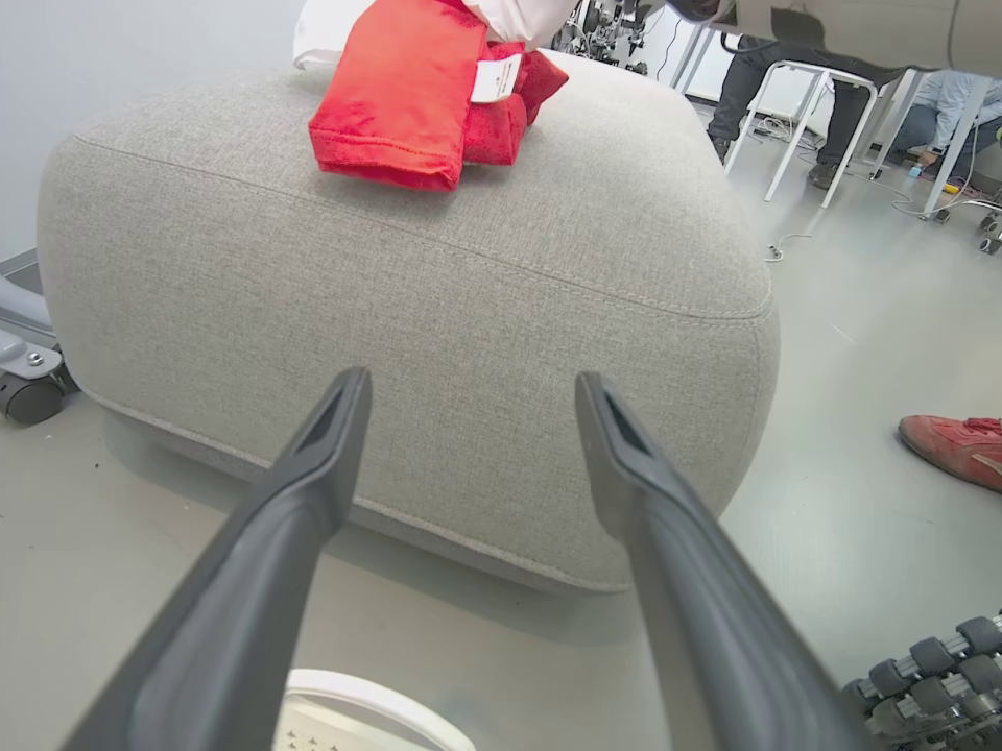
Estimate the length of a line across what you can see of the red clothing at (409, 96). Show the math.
Physical size ~ 12.2 cm
Endpoints: (342, 53), (512, 163)
Size in the image = sqrt((512 - 342)**2 + (163 - 53)**2) = 202 px
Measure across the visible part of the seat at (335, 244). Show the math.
Physical size ~ 51.3 cm
Endpoints: (57, 147), (772, 397)
Size in the image = sqrt((772 - 57)**2 + (397 - 147)**2) = 757 px
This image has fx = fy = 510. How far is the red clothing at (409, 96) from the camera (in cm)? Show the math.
Distance from the camera = focal length * physical size / size in the image = 510 * 12.2 / 202 = 30.8 cm
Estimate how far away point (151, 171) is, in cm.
33.4
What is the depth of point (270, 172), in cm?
32.4
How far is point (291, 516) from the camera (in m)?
0.07
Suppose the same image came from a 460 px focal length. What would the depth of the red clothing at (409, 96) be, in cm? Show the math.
Distance from the camera = focal length * physical size / size in the image = 460 * 12.2 / 202 = 27.8 cm
